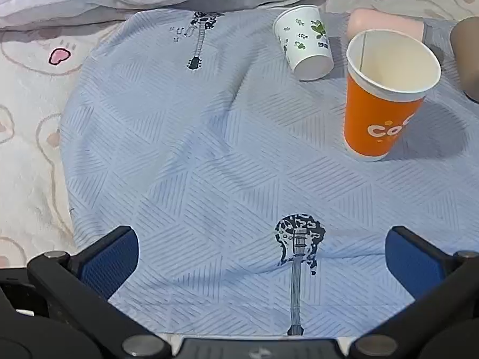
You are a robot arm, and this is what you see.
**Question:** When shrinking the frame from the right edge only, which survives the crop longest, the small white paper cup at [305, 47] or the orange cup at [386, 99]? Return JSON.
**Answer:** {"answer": "the small white paper cup"}

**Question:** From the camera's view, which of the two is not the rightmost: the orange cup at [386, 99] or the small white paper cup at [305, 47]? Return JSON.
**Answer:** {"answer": "the small white paper cup"}

